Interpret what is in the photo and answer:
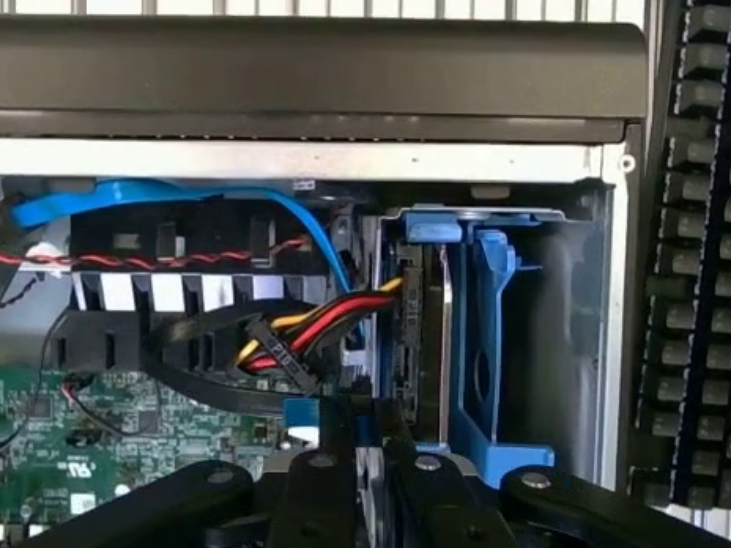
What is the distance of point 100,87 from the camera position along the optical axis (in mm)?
169

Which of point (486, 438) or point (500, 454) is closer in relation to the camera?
point (500, 454)

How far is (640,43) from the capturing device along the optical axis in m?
0.18

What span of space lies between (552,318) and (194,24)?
16.5cm

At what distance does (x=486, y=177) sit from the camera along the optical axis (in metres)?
0.18

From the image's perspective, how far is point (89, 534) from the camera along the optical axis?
83 millimetres

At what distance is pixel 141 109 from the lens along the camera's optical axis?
0.558 ft

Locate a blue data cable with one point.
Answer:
(133, 192)

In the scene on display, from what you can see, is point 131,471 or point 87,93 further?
point 131,471

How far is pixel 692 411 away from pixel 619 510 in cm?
29.2

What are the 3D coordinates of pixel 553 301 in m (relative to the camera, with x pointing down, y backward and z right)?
(0.010, -0.241, 0.070)

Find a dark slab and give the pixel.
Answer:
[421,334]

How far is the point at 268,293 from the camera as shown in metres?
0.25

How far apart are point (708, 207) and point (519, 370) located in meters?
0.16

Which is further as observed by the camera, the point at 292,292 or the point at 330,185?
the point at 292,292

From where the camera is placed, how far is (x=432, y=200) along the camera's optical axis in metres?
0.20

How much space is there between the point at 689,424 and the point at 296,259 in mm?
244

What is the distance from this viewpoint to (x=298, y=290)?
254 mm

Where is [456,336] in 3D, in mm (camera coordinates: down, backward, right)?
(24, -244, 34)
